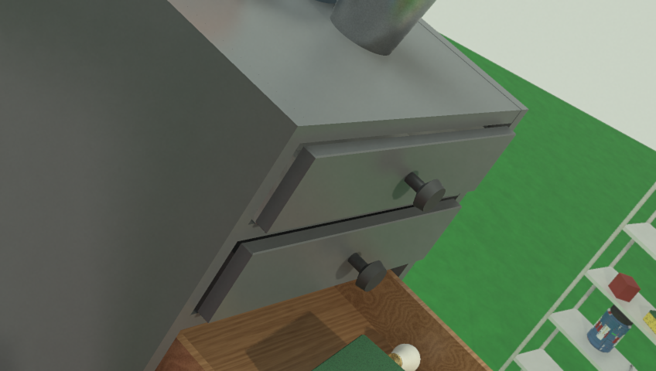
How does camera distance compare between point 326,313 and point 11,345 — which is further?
point 326,313

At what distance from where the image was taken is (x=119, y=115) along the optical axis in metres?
0.76

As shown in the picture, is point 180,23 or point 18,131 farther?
point 18,131

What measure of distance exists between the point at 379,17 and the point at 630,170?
4.96m

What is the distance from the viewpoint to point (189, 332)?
0.88 metres

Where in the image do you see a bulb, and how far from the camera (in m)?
[406, 356], 0.983 m

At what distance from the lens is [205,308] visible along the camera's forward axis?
0.76 metres

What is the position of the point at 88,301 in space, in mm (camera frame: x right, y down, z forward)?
(-174, 84, 789)

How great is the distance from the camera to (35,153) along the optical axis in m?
0.81

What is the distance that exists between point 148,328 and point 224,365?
5.08 inches

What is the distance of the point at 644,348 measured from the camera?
3867 millimetres

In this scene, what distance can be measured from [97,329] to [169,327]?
70 mm

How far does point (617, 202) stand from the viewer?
5045 millimetres

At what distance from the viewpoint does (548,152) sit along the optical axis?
5.09m

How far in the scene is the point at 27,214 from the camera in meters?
0.82

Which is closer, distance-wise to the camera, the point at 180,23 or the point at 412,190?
the point at 180,23

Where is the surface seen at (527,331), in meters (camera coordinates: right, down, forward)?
(0.642, 0.471, 3.481)

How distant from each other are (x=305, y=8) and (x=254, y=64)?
162 mm
